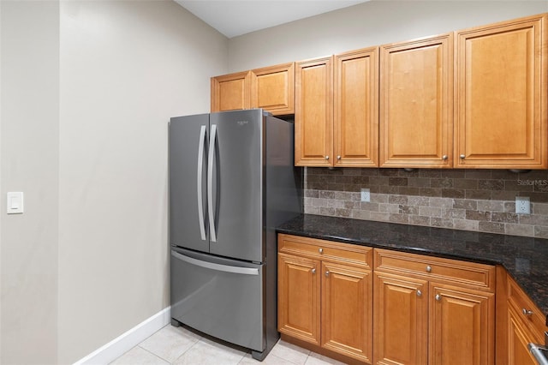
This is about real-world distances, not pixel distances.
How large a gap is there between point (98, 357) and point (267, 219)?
1530mm

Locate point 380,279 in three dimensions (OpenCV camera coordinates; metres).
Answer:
(0.70, 0.64, 1.75)

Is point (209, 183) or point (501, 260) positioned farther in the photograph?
point (209, 183)

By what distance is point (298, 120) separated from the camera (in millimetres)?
2348

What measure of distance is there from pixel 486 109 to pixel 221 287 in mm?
2264

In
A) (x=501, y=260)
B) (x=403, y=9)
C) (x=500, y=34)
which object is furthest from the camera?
(x=403, y=9)

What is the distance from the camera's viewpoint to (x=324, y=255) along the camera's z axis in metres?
1.94

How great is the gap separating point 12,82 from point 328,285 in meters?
2.41

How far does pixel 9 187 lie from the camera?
1.61 meters

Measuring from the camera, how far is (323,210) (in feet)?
8.66

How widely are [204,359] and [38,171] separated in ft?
5.67

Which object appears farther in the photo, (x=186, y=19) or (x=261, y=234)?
(x=186, y=19)

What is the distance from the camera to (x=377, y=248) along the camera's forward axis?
1.76m

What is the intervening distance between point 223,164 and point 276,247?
78 centimetres

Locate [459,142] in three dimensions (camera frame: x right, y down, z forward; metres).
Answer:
(1.26, -0.27, 1.80)

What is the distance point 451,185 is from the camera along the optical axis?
212 cm

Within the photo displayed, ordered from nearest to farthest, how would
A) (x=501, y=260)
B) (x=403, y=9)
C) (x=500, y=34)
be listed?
(x=501, y=260) < (x=500, y=34) < (x=403, y=9)

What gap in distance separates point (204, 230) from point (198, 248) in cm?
19

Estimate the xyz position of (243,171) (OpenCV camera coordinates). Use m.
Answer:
(-0.23, -0.08, 2.00)

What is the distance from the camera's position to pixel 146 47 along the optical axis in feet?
7.16

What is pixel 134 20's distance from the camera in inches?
81.5

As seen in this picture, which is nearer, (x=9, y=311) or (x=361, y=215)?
(x=9, y=311)

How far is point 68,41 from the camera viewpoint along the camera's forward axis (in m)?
1.67
